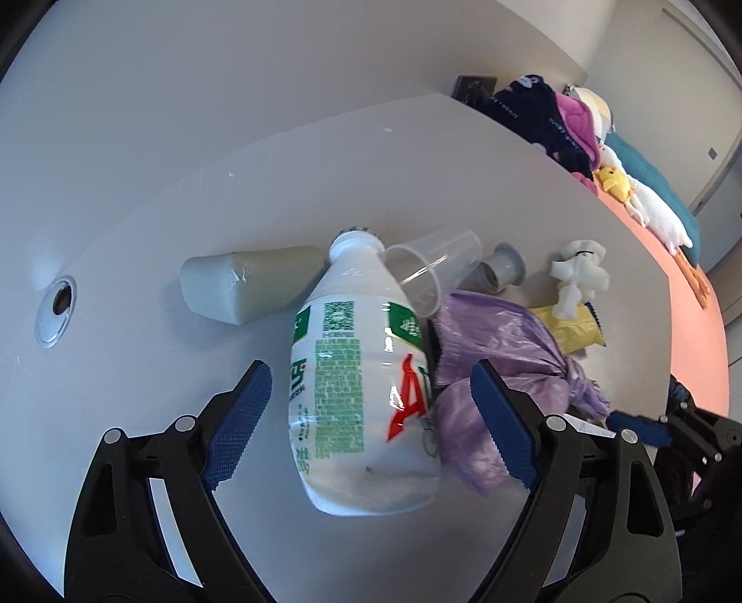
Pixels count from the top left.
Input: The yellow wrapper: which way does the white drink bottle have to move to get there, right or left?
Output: right
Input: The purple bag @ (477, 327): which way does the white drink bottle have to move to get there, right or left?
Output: right
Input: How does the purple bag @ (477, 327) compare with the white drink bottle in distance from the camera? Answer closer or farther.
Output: farther
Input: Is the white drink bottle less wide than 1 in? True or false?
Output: false
